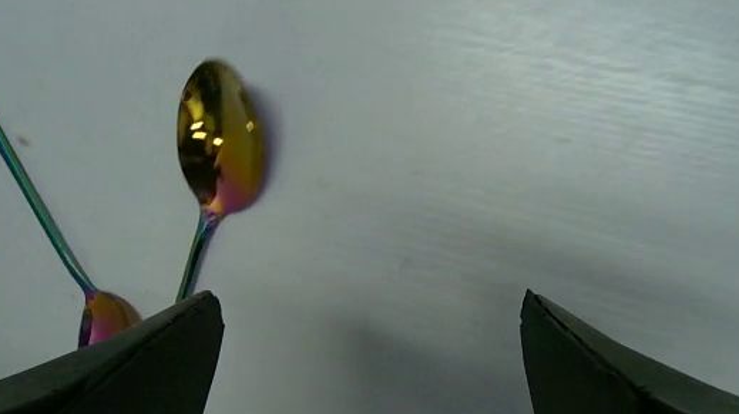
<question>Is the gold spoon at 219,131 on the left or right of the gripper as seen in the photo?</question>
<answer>left</answer>
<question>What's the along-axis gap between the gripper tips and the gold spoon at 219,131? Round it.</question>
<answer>roughly 3 inches</answer>
